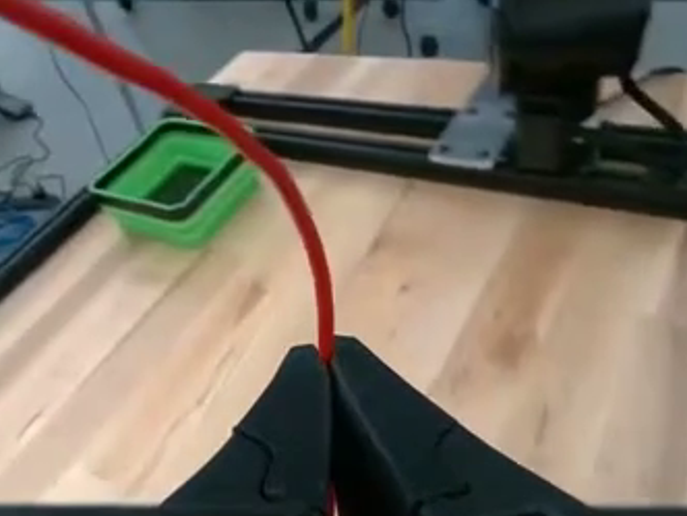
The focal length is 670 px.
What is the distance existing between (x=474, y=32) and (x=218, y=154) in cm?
197.7

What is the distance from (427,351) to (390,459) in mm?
368

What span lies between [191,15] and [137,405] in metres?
3.000

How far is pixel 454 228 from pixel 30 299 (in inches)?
13.87

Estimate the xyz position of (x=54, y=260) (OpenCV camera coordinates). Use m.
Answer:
(-0.260, 0.002, 0.575)

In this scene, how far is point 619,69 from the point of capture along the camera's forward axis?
1.465 ft

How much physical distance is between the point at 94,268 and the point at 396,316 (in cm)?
26.8

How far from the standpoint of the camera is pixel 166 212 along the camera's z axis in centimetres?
52.2

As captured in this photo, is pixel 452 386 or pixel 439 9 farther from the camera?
pixel 439 9

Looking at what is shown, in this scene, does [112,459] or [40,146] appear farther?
[40,146]

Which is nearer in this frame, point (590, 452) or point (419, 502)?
point (419, 502)

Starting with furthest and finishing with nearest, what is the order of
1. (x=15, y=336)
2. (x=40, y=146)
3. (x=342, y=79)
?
(x=40, y=146) > (x=342, y=79) > (x=15, y=336)

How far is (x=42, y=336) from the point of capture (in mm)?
503

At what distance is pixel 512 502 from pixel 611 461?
333 mm

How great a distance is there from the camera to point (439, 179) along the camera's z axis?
21.76 inches

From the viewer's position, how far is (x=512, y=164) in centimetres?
52.0

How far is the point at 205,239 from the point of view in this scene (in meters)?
0.553

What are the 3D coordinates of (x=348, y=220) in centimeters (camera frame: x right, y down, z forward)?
(0.2, -3.0, 54.2)

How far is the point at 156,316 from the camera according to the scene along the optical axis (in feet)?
1.640

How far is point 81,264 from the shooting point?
0.563 metres

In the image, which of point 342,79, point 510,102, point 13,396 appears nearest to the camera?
point 13,396

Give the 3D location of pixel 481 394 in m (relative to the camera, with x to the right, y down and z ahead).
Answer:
(0.078, 0.080, 0.403)

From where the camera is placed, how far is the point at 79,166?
2256 mm
